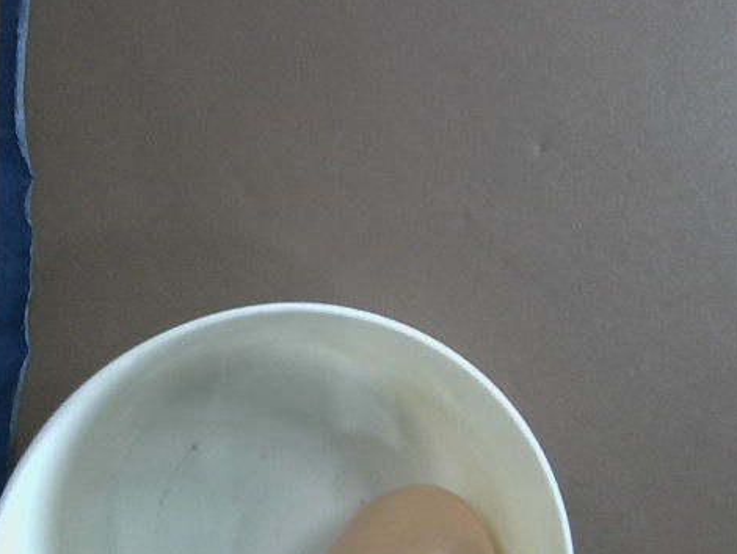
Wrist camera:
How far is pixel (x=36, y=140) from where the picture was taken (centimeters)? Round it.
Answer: 18 centimeters from the camera.
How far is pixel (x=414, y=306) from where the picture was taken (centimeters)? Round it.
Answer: 20 centimeters from the camera.
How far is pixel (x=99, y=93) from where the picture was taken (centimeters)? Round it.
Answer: 19 centimeters from the camera.
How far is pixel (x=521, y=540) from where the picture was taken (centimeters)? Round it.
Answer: 19 centimeters from the camera.
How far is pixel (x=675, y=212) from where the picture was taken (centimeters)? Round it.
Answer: 22 centimeters from the camera.
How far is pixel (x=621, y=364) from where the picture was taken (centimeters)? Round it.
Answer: 22 centimeters from the camera.
